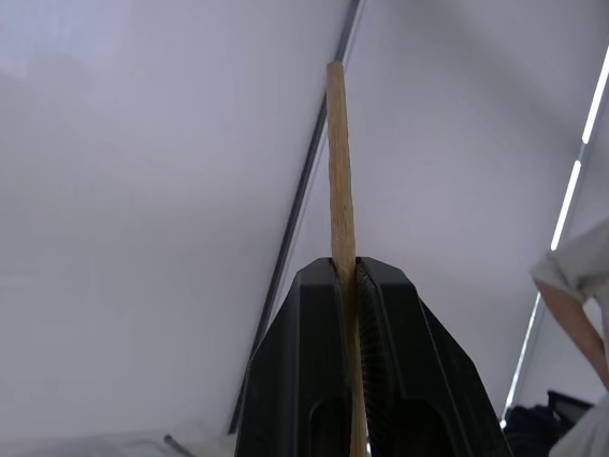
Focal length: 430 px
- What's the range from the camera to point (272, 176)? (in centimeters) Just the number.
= 79.6
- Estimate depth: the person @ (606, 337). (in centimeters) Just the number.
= 85.0
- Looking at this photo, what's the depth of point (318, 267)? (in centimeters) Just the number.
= 8.7
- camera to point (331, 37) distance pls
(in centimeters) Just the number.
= 79.7
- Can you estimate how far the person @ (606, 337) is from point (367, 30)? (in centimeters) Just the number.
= 78.2
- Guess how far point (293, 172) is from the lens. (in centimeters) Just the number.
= 81.7
